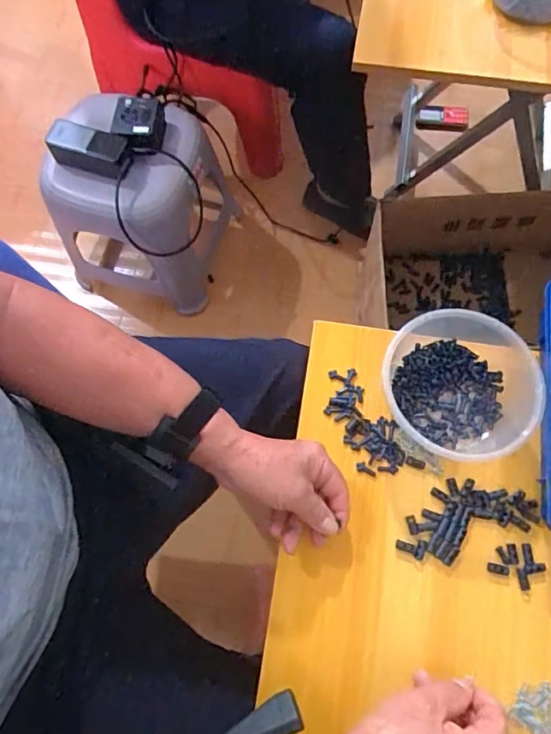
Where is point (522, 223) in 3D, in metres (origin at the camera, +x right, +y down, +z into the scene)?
(0.514, -0.298, 1.052)

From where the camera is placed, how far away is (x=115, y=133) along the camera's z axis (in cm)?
87.0

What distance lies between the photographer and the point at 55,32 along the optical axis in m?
1.422

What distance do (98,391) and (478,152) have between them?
113.3 cm

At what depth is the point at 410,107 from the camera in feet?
4.149

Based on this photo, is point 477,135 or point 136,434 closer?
point 136,434

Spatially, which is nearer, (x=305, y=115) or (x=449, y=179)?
(x=305, y=115)

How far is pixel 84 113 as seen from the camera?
88.6 centimetres

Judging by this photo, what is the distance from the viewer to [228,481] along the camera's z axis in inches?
16.95

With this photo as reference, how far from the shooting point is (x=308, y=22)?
31.95 inches

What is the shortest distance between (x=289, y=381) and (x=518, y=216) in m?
0.767

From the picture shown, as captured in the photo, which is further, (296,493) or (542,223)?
(542,223)

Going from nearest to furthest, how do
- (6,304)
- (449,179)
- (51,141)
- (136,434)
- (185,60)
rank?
(6,304)
(136,434)
(51,141)
(185,60)
(449,179)

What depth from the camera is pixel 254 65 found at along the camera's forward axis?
934mm

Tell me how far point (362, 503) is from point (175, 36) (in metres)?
0.909

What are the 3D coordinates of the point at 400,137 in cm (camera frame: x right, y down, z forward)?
(30.4, -55.8, 122.7)

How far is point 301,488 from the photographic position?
0.426 meters

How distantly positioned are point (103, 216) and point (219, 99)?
37.4 centimetres

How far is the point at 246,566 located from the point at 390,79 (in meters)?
1.167

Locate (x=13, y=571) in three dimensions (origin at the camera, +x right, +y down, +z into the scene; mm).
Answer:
(-176, 137, 339)

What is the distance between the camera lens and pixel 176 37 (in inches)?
36.84

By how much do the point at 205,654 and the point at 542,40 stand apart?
894 millimetres

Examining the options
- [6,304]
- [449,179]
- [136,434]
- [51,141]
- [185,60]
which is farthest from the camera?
[449,179]
